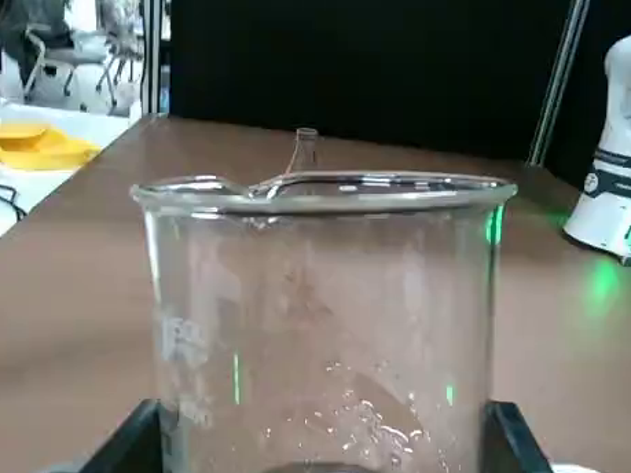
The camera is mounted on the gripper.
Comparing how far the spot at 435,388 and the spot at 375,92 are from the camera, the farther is the spot at 375,92.
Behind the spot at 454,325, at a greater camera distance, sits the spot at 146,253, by 0.613 m.
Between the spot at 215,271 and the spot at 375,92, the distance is 1.516 m.
